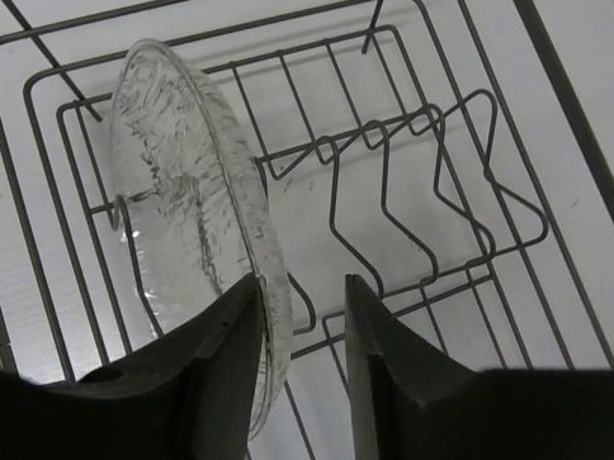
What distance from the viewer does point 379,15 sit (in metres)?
0.338

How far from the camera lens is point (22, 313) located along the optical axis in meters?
0.276

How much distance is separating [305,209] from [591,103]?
8.98 inches

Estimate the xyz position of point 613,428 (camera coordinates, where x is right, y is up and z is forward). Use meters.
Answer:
(0.019, -0.013, 0.031)

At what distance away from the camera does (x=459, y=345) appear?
1.001 ft

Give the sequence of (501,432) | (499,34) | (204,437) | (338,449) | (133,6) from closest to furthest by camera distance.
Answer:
(501,432)
(204,437)
(133,6)
(338,449)
(499,34)

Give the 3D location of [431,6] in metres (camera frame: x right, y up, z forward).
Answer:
(0.089, 0.159, 0.347)

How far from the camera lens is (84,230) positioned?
28.8 centimetres

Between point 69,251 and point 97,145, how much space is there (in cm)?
6.5

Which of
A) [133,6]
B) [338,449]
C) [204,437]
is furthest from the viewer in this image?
[338,449]

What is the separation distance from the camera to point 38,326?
276 mm

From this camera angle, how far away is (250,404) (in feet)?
0.383

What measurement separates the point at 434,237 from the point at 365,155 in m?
0.068

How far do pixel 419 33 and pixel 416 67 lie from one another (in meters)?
0.026

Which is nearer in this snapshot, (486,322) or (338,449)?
(338,449)

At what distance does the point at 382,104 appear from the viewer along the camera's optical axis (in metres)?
0.327

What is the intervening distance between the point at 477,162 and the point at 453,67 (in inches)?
2.75

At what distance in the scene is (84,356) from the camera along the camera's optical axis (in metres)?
0.276

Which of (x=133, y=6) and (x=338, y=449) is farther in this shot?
(x=338, y=449)

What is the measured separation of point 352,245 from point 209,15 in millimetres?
175

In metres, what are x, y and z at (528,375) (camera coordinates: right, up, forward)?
(0.015, -0.010, 0.034)

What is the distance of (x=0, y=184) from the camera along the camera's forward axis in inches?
11.27

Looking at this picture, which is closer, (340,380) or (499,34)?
(340,380)
